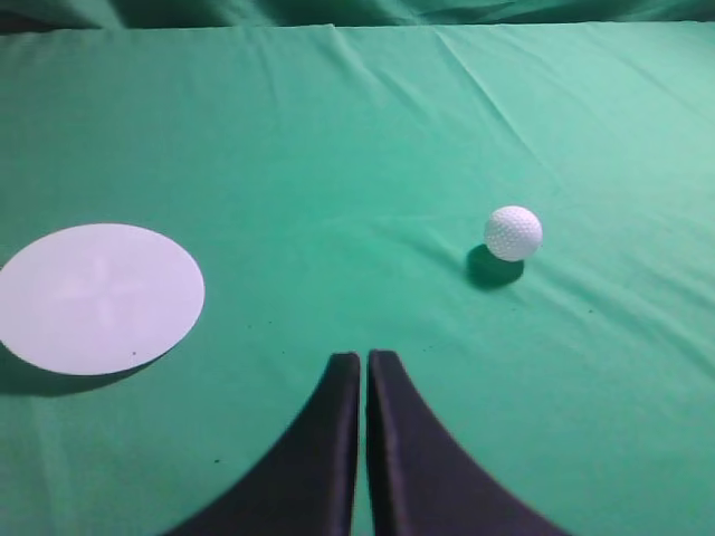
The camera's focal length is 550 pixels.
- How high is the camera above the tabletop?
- 27.3 centimeters
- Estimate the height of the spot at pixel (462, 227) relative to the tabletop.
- 0.0 centimeters
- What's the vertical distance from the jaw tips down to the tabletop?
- 16.8 centimeters
